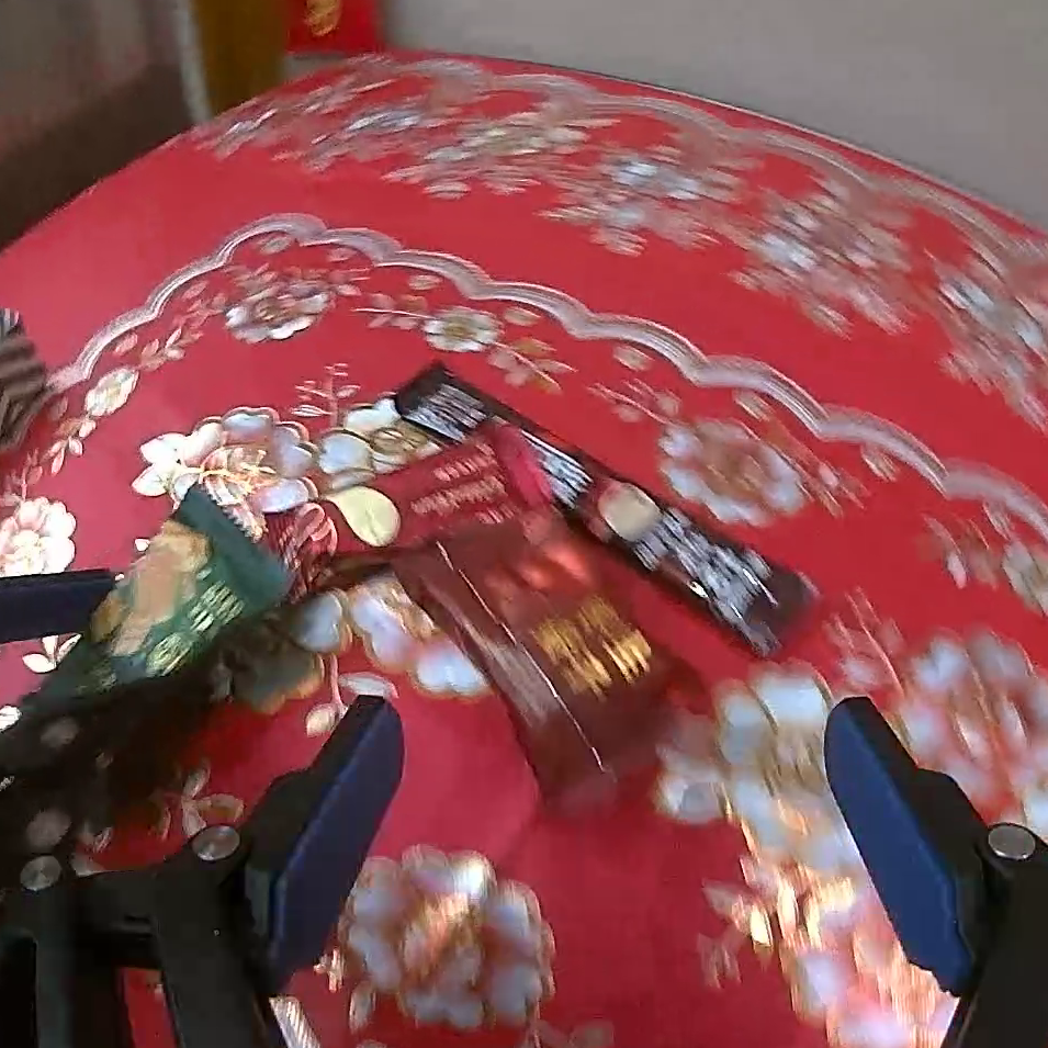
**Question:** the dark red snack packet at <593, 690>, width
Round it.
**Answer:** 4 cm

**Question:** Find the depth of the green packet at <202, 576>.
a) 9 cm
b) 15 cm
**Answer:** b

